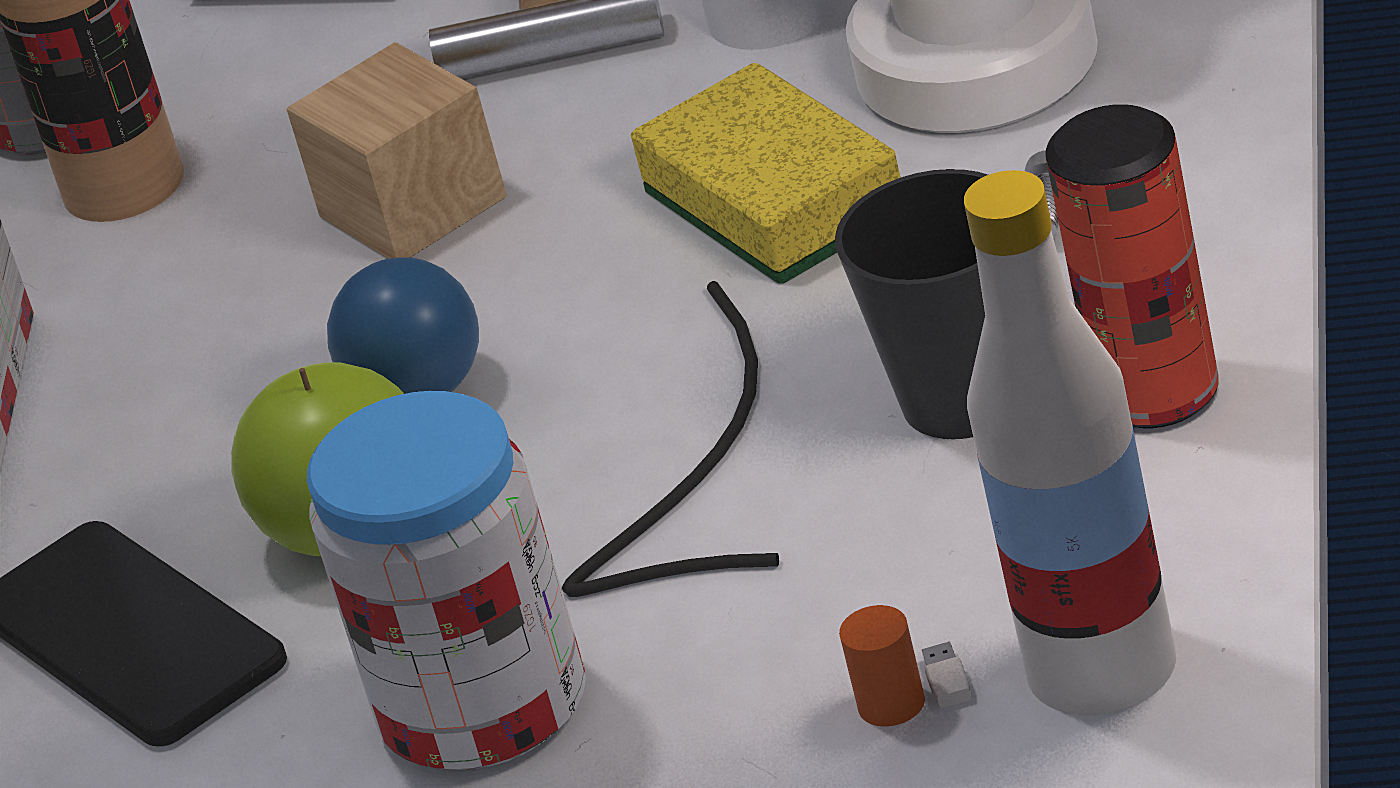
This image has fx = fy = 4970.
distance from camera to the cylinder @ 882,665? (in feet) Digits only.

6.4

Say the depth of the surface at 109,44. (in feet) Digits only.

7.6

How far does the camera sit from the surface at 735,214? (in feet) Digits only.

7.3

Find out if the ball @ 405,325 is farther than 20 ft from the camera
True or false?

false

